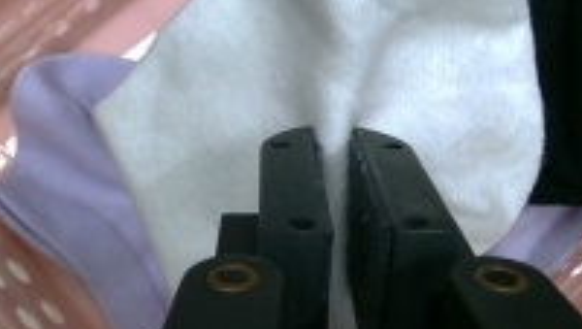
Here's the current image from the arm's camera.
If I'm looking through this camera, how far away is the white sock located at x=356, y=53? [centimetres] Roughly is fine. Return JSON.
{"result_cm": 12}
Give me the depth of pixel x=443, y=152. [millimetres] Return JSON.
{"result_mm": 134}
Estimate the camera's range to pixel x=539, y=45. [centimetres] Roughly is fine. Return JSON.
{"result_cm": 19}
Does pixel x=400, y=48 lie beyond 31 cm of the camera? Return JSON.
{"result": false}
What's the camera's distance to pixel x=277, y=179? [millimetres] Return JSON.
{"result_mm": 98}
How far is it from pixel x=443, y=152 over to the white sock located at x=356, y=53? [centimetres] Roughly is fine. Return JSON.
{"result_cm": 3}
